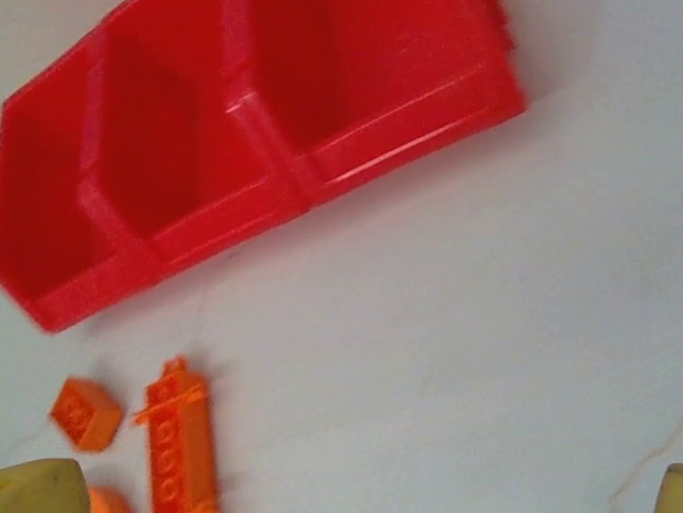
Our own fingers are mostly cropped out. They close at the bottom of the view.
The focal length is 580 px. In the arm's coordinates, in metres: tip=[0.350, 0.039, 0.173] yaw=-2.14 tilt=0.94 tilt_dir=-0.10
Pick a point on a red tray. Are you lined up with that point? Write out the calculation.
Red tray: at (290, 63)
Going straight down, the gripper lands at: (590, 490)
Error right in the picture ~ -0.120 m
Error up in the picture ~ 0.216 m
Picture right, in the arm's axes = (cos(yaw), sin(yaw)) = (cos(-2.14), sin(-2.14)) = (-0.539, -0.842)
Picture up, in the arm's axes = (-sin(yaw), cos(yaw)) = (0.842, -0.539)
Move = error right * picture right + error up * picture up = -0.120 * (-0.539, -0.842) + 0.216 * (0.842, -0.539) = (0.247, -0.015) m
Target = tip + move = (0.350, 0.039) + (0.247, -0.015) = (0.597, 0.024) m
Distance to move = sqrt(0.247**2 + (-0.015)**2) = 0.247 m
Lined up (within 0.02 m)? 0.247 >= 0.02, so no
